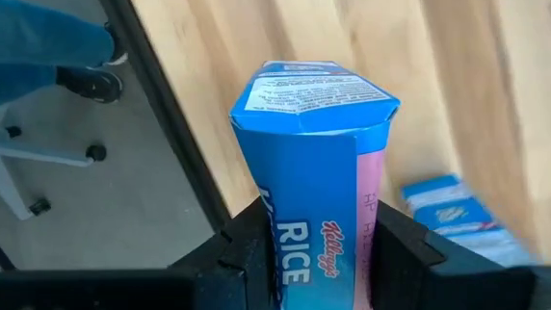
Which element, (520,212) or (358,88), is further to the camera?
(520,212)

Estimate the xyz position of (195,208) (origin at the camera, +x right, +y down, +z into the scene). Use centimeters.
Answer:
(-31.4, 20.9, 124.2)

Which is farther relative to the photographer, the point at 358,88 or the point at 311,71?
the point at 311,71

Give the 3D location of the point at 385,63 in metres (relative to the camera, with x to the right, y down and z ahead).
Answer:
(0.076, -0.063, 0.210)

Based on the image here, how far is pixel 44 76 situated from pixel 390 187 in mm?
1125

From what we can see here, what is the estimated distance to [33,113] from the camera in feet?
3.88

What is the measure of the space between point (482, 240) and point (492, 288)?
14.1cm

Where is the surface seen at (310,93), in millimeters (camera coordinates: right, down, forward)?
(10, -18, 90)

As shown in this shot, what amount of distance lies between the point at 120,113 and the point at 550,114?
1.20 m

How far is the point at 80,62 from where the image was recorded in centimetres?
92.9

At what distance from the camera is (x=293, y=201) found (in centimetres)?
7.3

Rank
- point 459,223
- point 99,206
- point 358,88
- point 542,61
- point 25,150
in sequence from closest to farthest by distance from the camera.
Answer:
point 358,88 → point 459,223 → point 542,61 → point 25,150 → point 99,206

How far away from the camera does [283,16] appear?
0.689 feet

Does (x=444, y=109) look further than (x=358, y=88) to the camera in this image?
Yes

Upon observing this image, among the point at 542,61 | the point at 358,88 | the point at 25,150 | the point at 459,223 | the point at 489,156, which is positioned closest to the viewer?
the point at 358,88

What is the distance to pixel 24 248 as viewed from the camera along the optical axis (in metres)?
1.41

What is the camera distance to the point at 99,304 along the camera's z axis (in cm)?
3.7

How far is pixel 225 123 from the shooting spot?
0.24 metres

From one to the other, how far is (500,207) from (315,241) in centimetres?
22.7

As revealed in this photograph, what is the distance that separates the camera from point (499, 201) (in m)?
0.23

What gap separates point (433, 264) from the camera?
0.188 ft

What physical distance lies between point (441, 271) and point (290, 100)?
0.174 ft

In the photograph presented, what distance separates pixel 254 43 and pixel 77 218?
4.631 feet
